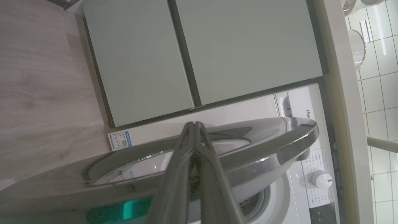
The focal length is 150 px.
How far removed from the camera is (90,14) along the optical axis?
0.64 metres

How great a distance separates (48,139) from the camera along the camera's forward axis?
1.678 feet

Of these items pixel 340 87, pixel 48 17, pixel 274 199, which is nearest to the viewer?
pixel 340 87

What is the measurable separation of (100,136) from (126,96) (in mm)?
260

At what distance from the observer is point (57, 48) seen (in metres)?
0.60

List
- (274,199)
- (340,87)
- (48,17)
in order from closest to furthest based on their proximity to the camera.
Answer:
1. (340,87)
2. (274,199)
3. (48,17)

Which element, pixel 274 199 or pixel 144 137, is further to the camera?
pixel 144 137

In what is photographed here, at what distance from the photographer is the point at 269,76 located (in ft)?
1.49

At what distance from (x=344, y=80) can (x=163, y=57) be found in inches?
21.72

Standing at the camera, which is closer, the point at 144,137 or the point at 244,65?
the point at 244,65

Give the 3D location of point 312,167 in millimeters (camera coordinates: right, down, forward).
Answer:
(360, 194, 469)

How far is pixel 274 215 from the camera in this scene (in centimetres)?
49.5

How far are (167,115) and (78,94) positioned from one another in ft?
1.38

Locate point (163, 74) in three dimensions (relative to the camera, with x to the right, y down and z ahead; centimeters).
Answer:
(-12.6, -11.4, 55.6)

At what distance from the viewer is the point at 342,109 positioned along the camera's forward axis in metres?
0.41

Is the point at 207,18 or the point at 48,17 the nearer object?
the point at 207,18

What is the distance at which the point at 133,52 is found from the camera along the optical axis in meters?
0.58

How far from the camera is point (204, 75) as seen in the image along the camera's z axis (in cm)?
50.8

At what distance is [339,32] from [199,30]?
15.77 inches

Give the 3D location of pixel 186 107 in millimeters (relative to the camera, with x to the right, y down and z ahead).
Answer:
(-41, 5, 539)

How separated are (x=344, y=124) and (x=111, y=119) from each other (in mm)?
811

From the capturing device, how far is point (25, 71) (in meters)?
0.49

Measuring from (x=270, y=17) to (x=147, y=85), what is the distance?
461mm
